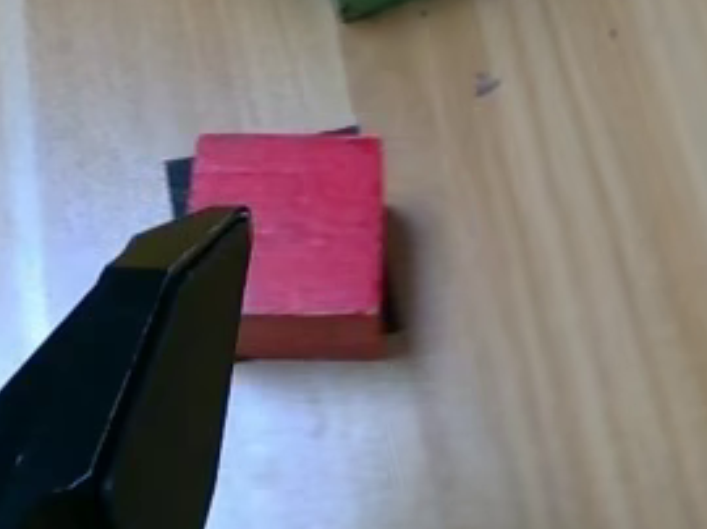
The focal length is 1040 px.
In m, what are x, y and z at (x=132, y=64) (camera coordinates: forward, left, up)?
(0.275, 0.058, 0.053)

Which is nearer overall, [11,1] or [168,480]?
[168,480]

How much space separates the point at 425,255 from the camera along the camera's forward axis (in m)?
0.26

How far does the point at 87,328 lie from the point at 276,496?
0.493 ft

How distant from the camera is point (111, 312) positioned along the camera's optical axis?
0.325 feet

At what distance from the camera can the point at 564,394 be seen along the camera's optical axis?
246 millimetres

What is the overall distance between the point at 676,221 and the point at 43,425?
204 millimetres

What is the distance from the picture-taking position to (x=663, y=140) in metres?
0.27

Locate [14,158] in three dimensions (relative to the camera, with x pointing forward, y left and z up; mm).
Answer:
(267, 84, 27)

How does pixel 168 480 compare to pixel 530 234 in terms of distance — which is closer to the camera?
pixel 168 480

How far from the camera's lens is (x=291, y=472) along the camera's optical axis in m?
0.24

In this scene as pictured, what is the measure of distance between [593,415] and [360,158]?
0.08 metres

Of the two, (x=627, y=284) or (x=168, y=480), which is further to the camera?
(x=627, y=284)

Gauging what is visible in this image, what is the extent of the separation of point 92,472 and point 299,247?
0.449ft

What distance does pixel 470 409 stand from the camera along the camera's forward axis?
9.65 inches

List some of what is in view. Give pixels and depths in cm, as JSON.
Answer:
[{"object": "red block", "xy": [294, 244], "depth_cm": 21.8}]

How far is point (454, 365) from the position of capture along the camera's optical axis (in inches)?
9.78

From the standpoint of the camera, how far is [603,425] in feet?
0.80
